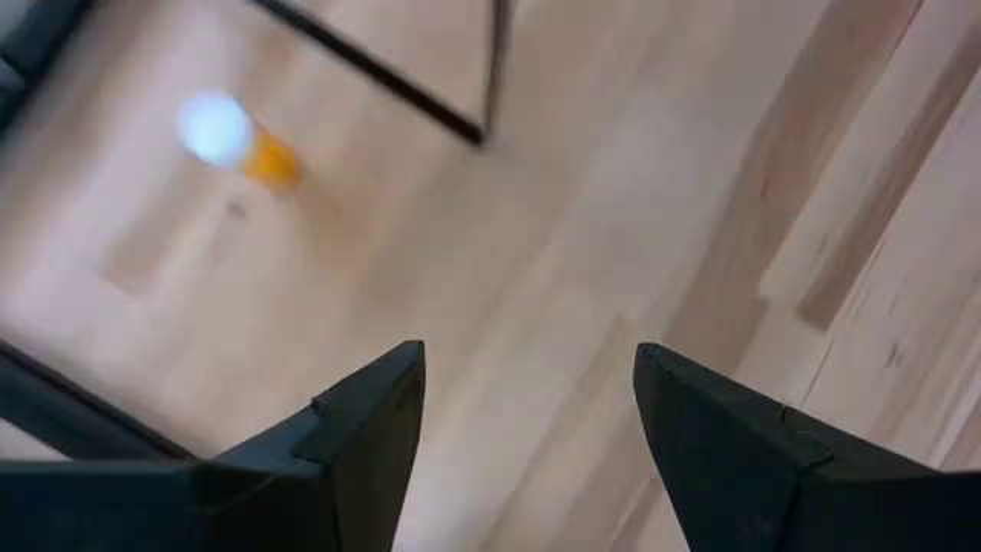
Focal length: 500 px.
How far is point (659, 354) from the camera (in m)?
0.10
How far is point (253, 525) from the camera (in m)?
0.04
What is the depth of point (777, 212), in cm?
27.0
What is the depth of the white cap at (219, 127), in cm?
18.9
